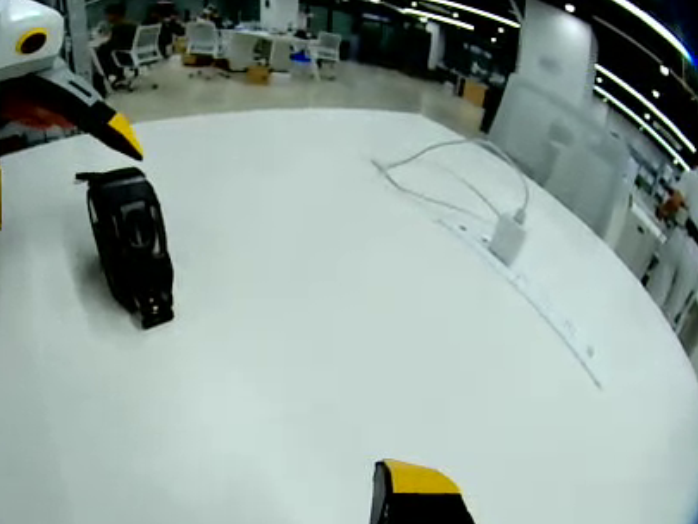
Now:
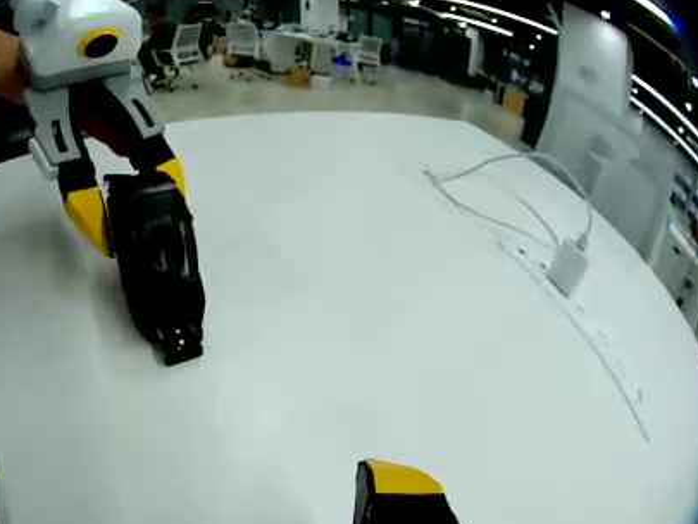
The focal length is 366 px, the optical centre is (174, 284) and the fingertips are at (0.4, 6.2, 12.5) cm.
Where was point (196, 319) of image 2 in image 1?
[166, 287]
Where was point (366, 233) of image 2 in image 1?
[313, 216]
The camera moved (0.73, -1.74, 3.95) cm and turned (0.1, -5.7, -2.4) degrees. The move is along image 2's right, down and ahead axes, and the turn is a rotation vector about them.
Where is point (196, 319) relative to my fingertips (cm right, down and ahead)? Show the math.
Same point in image 1: (166, 287)
Lens distortion: small
Corrected for the turn = (166, 287) rotated by (-0.1, 5.7, 2.4) degrees = (202, 288)
Parallax in y = 288 − 319 = -31 px
Pixels from centre = 288 − 284 = 4 px
Depth = (focal length × move down − pixels from centre × move ahead) / parallax = (366 × (-1.74) − 4 × 3.95) / (-31) = (-636.84 − 15.8) / (-31) = -652.64 / (-31) = 21.1 cm
Right of the camera = (x − centre x) × depth / focal length = (196 − 174) × 21.1 / 366 = 1.3 cm
Down from the camera = (y − centre y) × depth / focal length = (319 − 284) × 21.1 / 366 = 2.0 cm
From the fingertips = (right, down, depth) − fingertips = (1.3, 2.0, 21.1) − (0.4, 6.2, 12.5) = (0.9, -4.2, 8.6) cm
Is that point where the fingertips would close? no
